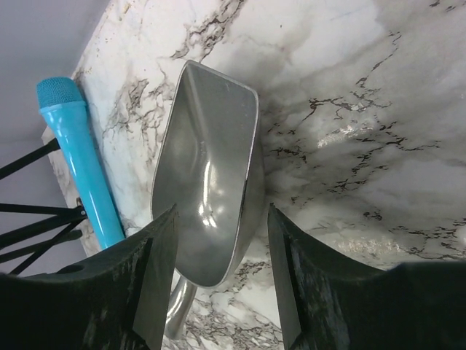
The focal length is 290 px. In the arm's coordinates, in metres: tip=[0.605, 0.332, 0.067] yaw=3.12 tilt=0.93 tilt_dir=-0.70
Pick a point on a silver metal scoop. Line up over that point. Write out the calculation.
Silver metal scoop: pixel (209, 173)
Going straight down, the gripper lands at: (256, 199)
Gap right in the picture ~ -0.048 m
Gap up in the picture ~ 0.004 m
Picture right, in the arm's axes = (cos(yaw), sin(yaw)) = (cos(3.12), sin(3.12)) = (-1.000, 0.022)
Picture up, in the arm's axes = (-sin(yaw), cos(yaw)) = (-0.022, -1.000)
Move = gap right * picture right + gap up * picture up = -0.048 * (-1.000, 0.022) + 0.004 * (-0.022, -1.000) = (0.048, -0.005) m
New position = tip + move = (0.605, 0.332) + (0.048, -0.005) = (0.653, 0.327) m
Distance to move = sqrt(0.048**2 + (-0.005)**2) = 0.048 m
Lined up to begin with (within 0.02 m)? 0.048 >= 0.02, so no
